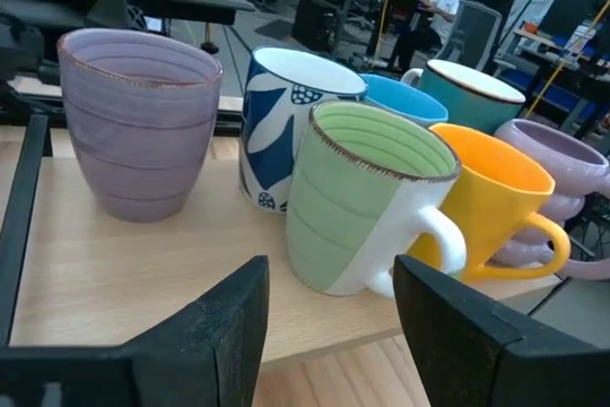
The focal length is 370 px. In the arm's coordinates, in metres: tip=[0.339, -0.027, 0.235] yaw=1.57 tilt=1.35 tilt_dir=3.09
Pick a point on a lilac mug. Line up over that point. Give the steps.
Lilac mug: at (578, 167)
Spot straight below the gripper: below the picture
Error right in the picture ≈ 0.194 m
Error up in the picture ≈ 0.152 m
Picture right, in the arm's axes = (cos(yaw), sin(yaw)) = (cos(1.57), sin(1.57)) = (0.001, 1.000)
Picture up, in the arm's axes = (-sin(yaw), cos(yaw)) = (-1.000, 0.001)
Move = error right · picture right + error up · picture up = 0.194 · (0.001, 1.000) + 0.152 · (-1.000, 0.001) = (-0.152, 0.194) m
Target = tip + move = (0.339, -0.027) + (-0.152, 0.194) = (0.187, 0.167) m
Length of the move = √((-0.152)² + 0.194²) = 0.246 m
Already lined up (within 0.02 m)? 0.246 ≥ 0.02, so no
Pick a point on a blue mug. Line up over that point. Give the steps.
Blue mug: at (392, 95)
Spot straight below the gripper: below the picture
Error right in the picture ≈ 0.076 m
Error up in the picture ≈ 0.253 m
Picture right, in the arm's axes = (cos(yaw), sin(yaw)) = (cos(1.57), sin(1.57)) = (0.001, 1.000)
Picture up, in the arm's axes = (-sin(yaw), cos(yaw)) = (-1.000, 0.001)
Move = error right · picture right + error up · picture up = 0.076 · (0.001, 1.000) + 0.253 · (-1.000, 0.001) = (-0.253, 0.076) m
Target = tip + move = (0.339, -0.027) + (-0.253, 0.076) = (0.086, 0.049) m
Length of the move = √((-0.253)² + 0.076²) = 0.264 m
Already lined up (within 0.02 m)? 0.264 ≥ 0.02, so no
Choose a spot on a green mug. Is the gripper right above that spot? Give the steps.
Green mug: at (482, 102)
Spot straight below the gripper: below the picture
Error right in the picture ≈ 0.142 m
Error up in the picture ≈ 0.222 m
Picture right, in the arm's axes = (cos(yaw), sin(yaw)) = (cos(1.57), sin(1.57)) = (0.001, 1.000)
Picture up, in the arm's axes = (-sin(yaw), cos(yaw)) = (-1.000, 0.001)
Move = error right · picture right + error up · picture up = 0.142 · (0.001, 1.000) + 0.222 · (-1.000, 0.001) = (-0.222, 0.142) m
Target = tip + move = (0.339, -0.027) + (-0.222, 0.142) = (0.117, 0.115) m
Length of the move = √((-0.222)² + 0.142²) = 0.264 m
Lined up (within 0.02 m)? 0.264 ≥ 0.02, so no
